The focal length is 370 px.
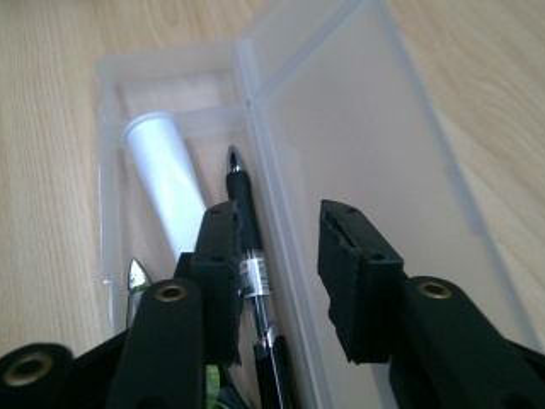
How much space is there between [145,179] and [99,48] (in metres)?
0.103

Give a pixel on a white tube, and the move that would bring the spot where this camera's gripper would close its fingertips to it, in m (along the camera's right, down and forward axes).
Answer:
(164,179), offset (-0.048, -0.017, 0.045)

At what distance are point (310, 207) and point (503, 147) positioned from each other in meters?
0.107

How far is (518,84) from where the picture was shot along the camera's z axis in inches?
8.47

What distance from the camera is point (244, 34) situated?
0.717ft

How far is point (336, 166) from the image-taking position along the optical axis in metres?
0.188

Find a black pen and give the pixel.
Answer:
(246, 212)

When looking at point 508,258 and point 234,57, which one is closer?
point 508,258

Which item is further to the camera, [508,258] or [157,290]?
[508,258]

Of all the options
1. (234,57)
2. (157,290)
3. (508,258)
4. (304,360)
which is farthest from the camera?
(234,57)

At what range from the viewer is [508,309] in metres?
0.166

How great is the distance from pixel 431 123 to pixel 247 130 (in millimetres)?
97

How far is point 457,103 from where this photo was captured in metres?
0.207

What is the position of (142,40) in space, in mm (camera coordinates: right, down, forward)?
(-77, -97, 214)

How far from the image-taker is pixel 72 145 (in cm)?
18.3

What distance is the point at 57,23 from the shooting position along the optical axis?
215 millimetres

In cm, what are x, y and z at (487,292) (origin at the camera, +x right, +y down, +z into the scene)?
(9.4, 3.9, 16.8)

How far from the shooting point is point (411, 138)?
0.197 meters
